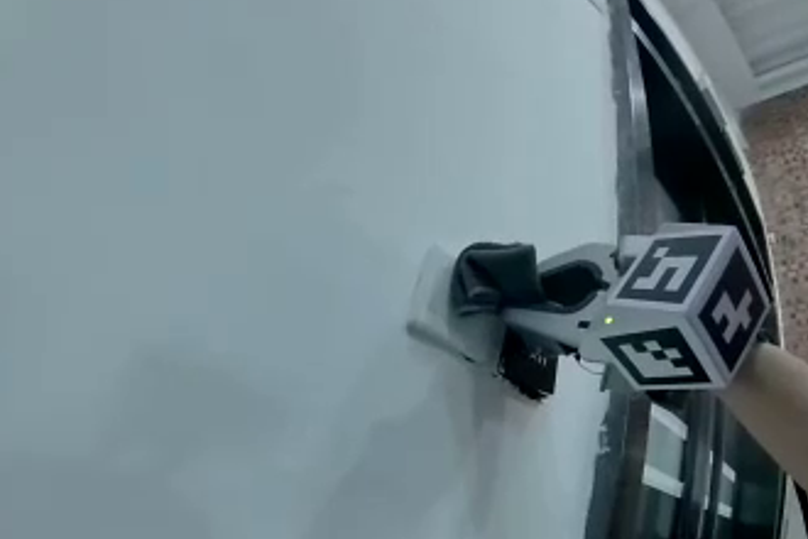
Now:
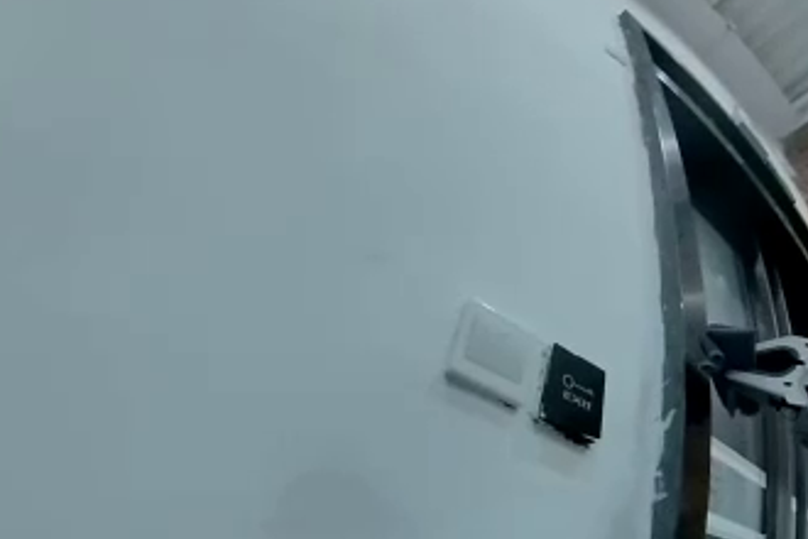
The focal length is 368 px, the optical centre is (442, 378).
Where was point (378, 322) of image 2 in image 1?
[334, 266]
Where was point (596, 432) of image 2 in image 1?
[549, 387]
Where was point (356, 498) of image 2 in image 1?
[313, 463]
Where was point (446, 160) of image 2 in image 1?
[414, 87]
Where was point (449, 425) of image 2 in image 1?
[409, 381]
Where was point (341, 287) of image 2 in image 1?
[293, 225]
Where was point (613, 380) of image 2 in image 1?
hidden
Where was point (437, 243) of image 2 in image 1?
[400, 179]
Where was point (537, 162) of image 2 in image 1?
[508, 101]
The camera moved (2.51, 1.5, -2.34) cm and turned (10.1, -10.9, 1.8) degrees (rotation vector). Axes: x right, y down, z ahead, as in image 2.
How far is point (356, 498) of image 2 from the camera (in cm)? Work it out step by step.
Same point in image 1: (313, 463)
Lens distortion: small
With the camera's turn undone = (313, 463) rotated by (-10.1, 10.9, -1.8) degrees = (386, 532)
Disparity in y = 532 − 498 = 34 px
Pixels from centre = 532 − 378 = 154 px
Depth = (focal length × move down − pixels from centre × move ahead) / disparity = (368 × 1.5 − 154 × (-2.34)) / 34 = (552 − (-360.36)) / 34 = 912.36 / 34 = 26.8 cm
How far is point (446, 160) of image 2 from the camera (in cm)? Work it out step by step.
Same point in image 1: (414, 87)
Lens distortion: too large to triangulate
Depth ≈ 40.4 cm
